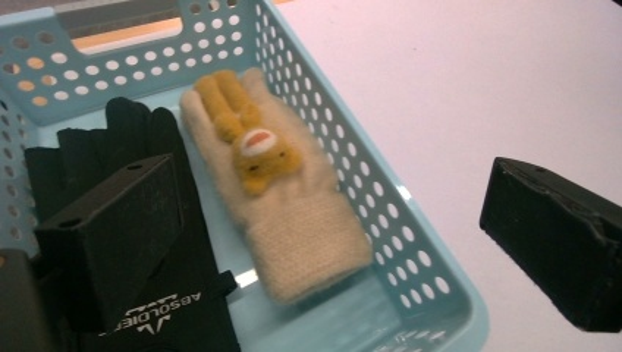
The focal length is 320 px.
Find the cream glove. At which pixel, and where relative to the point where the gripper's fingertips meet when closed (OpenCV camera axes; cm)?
(283, 198), offset (-2.7, 1.2, 9.1)

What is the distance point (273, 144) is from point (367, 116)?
136mm

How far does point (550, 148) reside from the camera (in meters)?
0.310

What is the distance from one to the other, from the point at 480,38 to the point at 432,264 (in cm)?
34.2

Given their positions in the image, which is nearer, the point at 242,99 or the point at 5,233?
the point at 5,233

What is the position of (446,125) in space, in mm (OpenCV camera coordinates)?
(132, -50, 310)

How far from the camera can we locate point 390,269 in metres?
0.202

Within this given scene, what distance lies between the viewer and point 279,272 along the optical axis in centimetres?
18.3

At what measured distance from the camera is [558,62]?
37.9 centimetres

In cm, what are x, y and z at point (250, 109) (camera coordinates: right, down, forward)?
(-4.4, -4.8, 22.9)

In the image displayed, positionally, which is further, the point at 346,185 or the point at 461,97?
the point at 461,97

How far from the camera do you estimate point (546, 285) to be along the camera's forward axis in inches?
2.82

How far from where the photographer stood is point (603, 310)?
60 mm

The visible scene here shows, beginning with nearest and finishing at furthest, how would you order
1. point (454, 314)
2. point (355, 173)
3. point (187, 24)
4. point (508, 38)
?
1. point (454, 314)
2. point (355, 173)
3. point (187, 24)
4. point (508, 38)

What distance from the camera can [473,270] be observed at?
0.786ft

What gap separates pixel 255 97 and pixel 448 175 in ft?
0.583

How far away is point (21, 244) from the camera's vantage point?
186 mm

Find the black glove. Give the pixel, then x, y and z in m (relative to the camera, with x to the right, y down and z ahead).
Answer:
(197, 257), at (-0.072, 0.051, 0.201)

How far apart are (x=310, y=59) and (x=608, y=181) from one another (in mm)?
301
